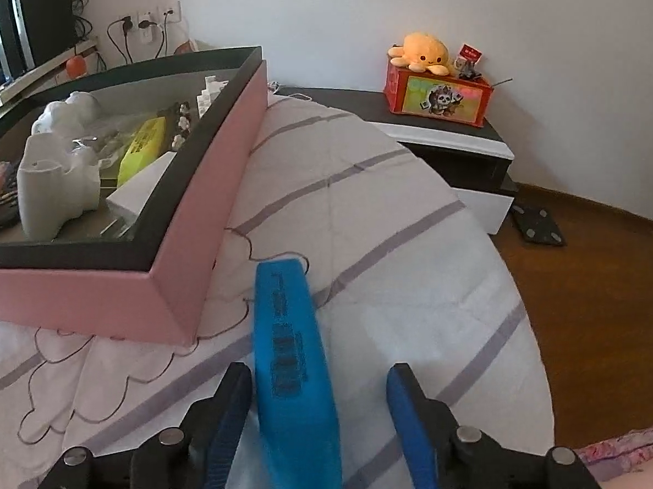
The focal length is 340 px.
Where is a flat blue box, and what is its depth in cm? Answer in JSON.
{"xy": [292, 378], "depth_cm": 10.5}
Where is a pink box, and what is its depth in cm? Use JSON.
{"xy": [75, 290], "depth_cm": 10.2}
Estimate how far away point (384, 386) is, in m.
0.119
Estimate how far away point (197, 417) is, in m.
0.083
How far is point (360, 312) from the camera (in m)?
0.139
